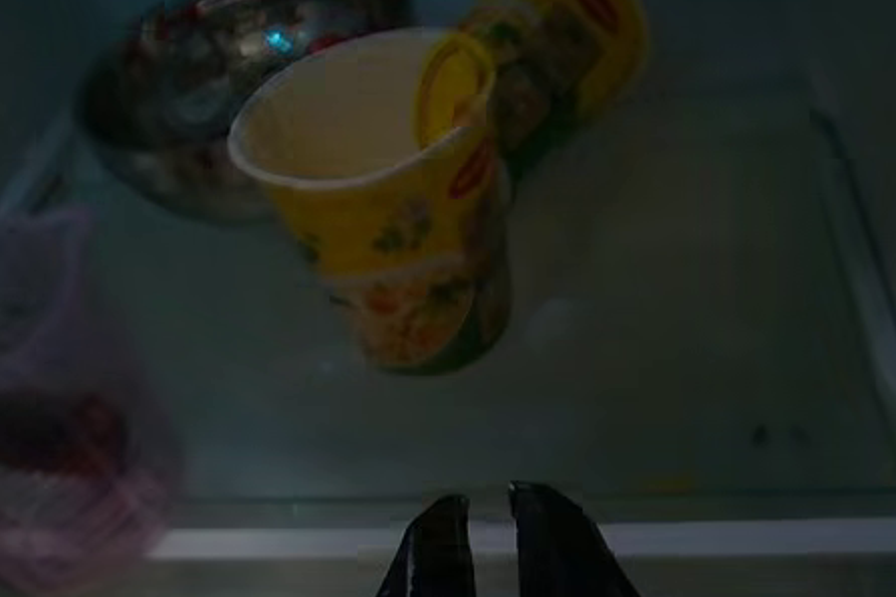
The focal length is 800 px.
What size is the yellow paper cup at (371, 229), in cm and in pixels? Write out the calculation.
Actual size: about 12.3 cm
Endpoints: (355, 40), (384, 368)
Size in the image = sqrt((384 - 355)^2 + (368 - 40)^2) = 329 px
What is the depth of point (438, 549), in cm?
9.0
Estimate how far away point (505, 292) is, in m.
0.313
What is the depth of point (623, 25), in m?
0.348
